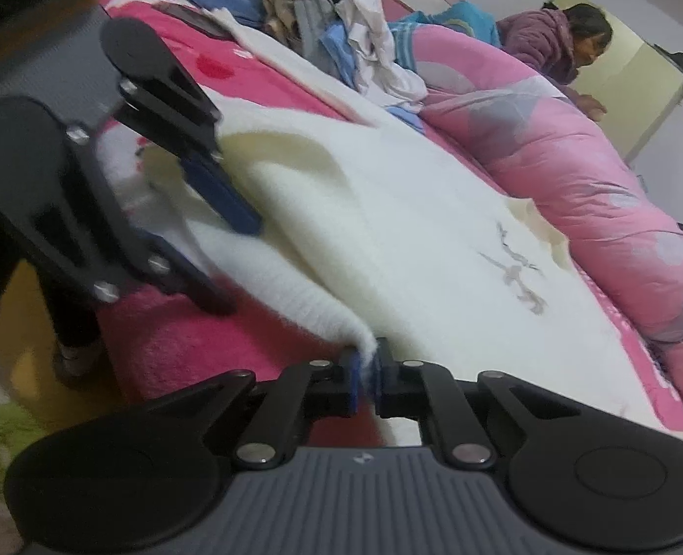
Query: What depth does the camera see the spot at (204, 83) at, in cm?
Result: It's 31.1 centimetres away.
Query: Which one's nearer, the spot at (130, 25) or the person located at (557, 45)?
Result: That's the spot at (130, 25).
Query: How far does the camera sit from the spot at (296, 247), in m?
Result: Looks like 0.176 metres.
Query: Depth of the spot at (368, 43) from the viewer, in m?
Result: I'd say 0.576 metres.
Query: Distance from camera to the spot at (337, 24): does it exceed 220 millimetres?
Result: Yes.
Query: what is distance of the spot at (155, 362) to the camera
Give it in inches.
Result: It's roughly 5.6 inches from the lens.
